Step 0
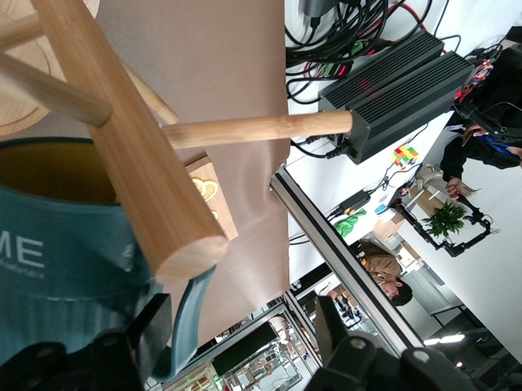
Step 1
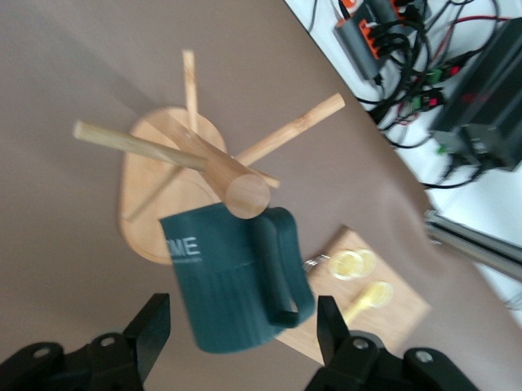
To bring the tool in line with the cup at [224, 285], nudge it left.
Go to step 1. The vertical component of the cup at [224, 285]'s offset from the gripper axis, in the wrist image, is 5mm up.
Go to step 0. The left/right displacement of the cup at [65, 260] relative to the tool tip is 60mm to the left.
